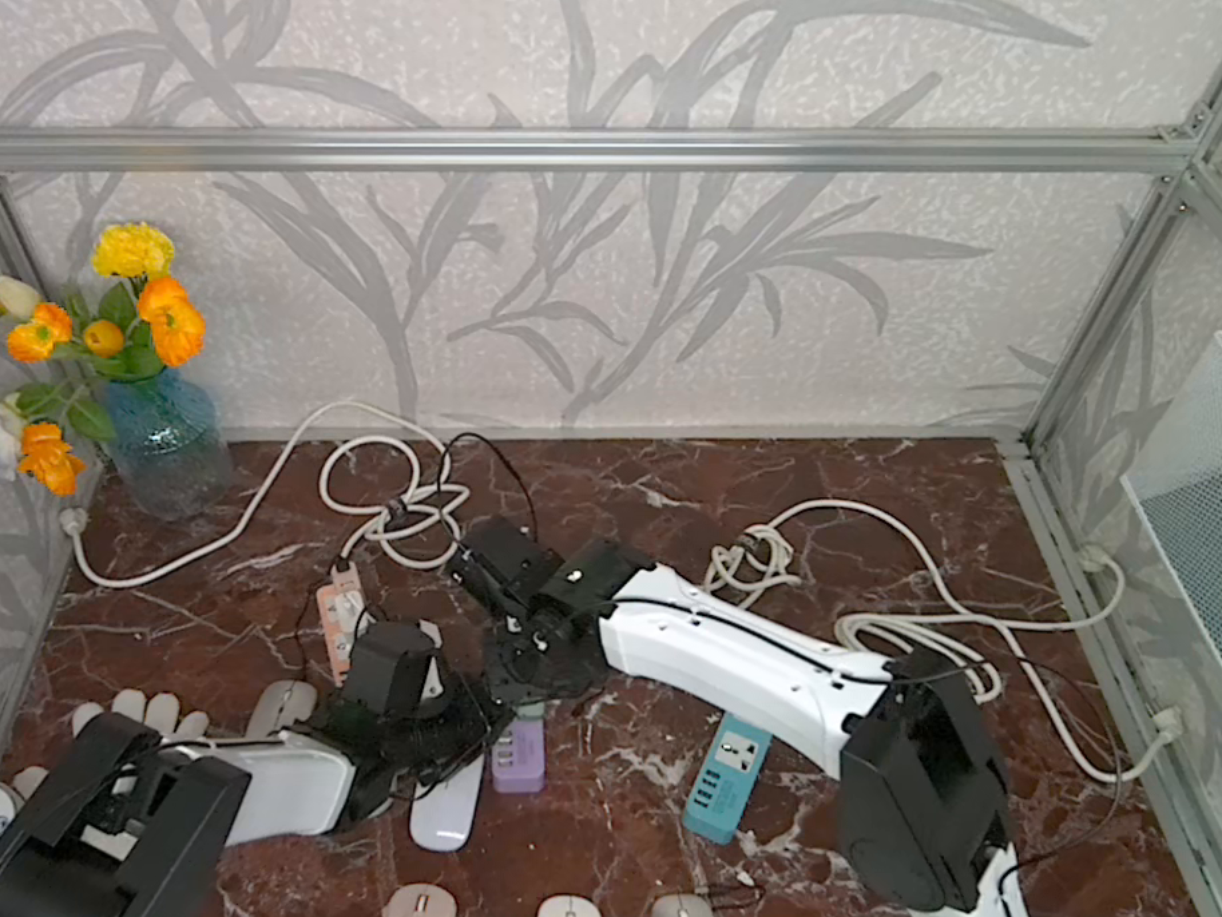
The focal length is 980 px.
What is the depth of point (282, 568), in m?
1.105
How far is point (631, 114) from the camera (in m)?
0.958
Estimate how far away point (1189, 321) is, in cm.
101.3
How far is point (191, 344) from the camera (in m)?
0.839
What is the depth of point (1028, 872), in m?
0.889
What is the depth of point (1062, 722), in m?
0.975
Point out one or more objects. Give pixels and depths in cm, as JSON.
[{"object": "teal power strip", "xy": [717, 808], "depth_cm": 89.5}, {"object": "short black usb cable", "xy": [723, 890], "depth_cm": 87.4}, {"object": "blue glass vase", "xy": [173, 460], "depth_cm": 108.5}, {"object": "orange yellow artificial flowers", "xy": [141, 321], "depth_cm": 80.9}]
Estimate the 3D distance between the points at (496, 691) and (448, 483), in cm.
42.2
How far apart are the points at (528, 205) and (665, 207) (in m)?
0.144
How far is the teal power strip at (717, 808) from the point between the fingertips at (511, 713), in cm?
20.9
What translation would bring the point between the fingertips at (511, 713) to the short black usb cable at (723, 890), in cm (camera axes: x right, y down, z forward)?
19.0, 14.4, -7.1
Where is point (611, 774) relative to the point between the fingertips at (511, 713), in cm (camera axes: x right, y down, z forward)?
9.6, 5.9, 0.1
